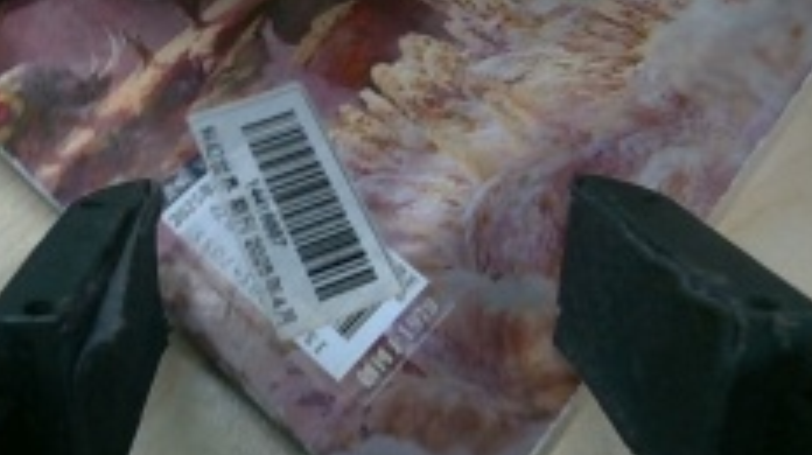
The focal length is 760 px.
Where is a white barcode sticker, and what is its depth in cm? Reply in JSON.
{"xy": [292, 215], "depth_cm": 11.3}
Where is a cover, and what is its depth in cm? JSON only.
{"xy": [572, 22], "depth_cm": 13.2}
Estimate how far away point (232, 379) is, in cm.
10.7
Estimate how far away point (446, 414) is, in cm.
9.9
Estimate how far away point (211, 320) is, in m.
0.106
